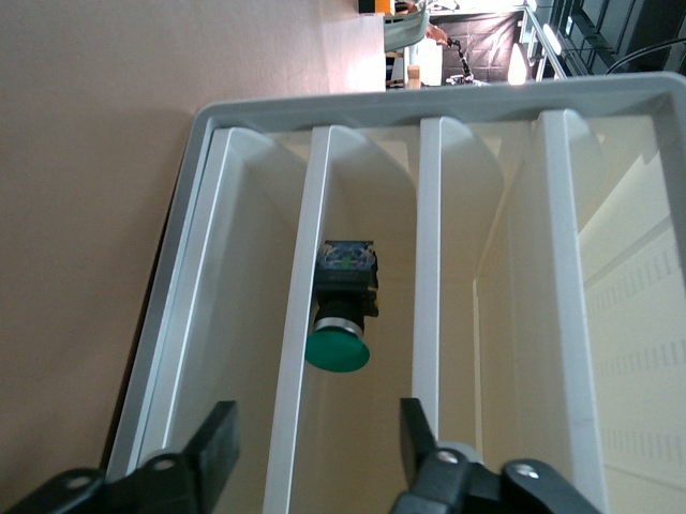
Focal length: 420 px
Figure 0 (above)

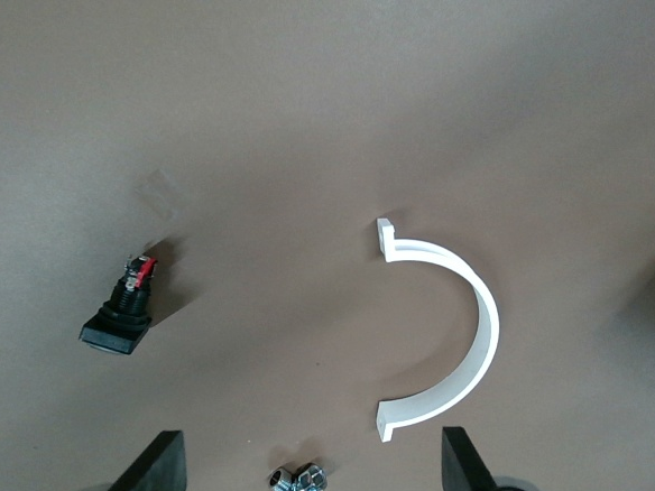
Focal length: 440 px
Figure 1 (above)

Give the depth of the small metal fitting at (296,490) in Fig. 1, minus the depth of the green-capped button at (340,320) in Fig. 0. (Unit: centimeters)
17.0 centimetres
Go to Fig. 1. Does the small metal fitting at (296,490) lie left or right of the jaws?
Left
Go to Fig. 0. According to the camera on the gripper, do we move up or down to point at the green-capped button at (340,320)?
Up
